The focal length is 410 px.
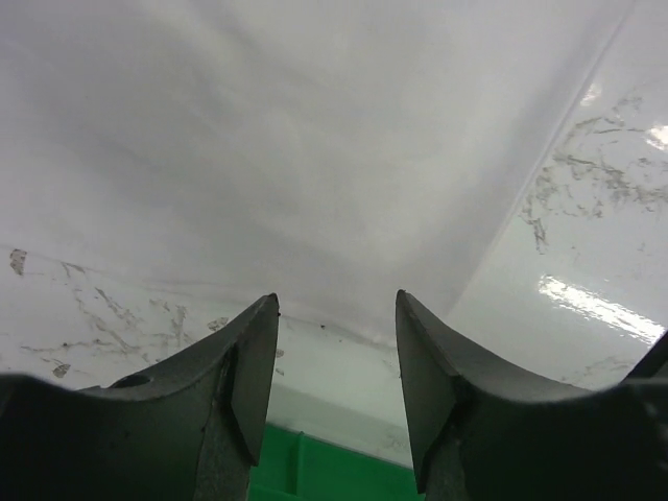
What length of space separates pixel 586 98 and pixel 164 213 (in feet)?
0.601

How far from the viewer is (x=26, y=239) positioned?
17.8 cm

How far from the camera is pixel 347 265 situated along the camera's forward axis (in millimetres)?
190

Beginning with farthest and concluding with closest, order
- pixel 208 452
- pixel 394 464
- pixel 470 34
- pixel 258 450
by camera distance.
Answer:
1. pixel 394 464
2. pixel 470 34
3. pixel 258 450
4. pixel 208 452

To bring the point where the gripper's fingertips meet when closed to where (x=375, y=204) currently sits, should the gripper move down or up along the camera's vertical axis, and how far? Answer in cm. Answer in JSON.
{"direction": "up", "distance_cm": 4.0}

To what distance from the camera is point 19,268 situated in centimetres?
18.3

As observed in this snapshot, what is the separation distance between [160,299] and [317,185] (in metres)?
0.093

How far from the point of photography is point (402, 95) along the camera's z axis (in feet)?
0.532

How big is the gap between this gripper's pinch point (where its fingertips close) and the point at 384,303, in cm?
5.5

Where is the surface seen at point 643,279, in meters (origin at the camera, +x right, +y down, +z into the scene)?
(0.151, 0.014, 0.202)

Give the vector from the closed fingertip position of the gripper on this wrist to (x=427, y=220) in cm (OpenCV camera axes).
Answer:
(4.1, -3.3, 3.4)

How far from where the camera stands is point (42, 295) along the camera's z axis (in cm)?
18.9

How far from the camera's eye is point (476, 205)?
182 millimetres

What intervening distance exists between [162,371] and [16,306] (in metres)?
0.162

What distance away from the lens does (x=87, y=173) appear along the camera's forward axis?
16.8cm

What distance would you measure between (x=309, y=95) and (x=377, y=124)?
0.029 m

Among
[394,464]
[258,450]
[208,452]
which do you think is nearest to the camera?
[208,452]

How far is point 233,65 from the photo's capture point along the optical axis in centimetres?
15.5

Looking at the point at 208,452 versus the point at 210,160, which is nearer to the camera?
the point at 208,452

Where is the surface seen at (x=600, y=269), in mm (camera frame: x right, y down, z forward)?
(127, 9, 198)

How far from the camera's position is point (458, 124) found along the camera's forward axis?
168 mm

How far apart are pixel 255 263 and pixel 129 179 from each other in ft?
0.207

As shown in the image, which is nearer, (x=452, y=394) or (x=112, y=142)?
(x=452, y=394)

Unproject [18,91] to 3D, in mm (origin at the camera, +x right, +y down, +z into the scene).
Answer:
(-123, -61, 155)

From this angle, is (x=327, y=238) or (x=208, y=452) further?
(x=327, y=238)

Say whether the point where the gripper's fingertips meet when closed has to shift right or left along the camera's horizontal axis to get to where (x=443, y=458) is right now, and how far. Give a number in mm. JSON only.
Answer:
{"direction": "right", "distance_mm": 22}

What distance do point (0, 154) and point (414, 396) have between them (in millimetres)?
184
